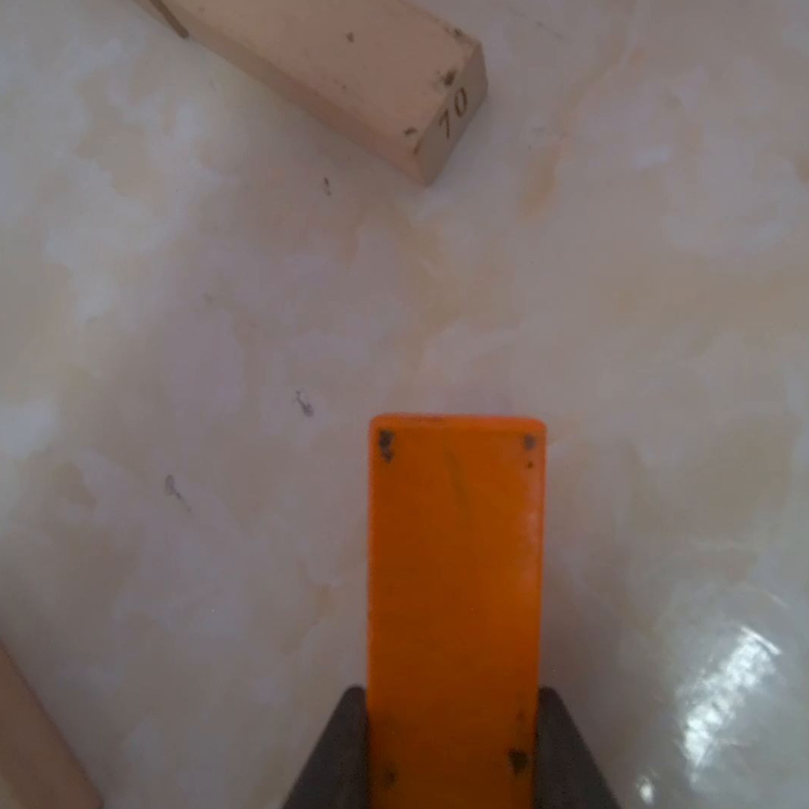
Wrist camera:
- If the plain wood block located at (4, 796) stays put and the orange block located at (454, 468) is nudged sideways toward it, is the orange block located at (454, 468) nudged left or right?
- left
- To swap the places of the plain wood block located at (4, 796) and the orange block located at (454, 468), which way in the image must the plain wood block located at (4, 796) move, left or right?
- right
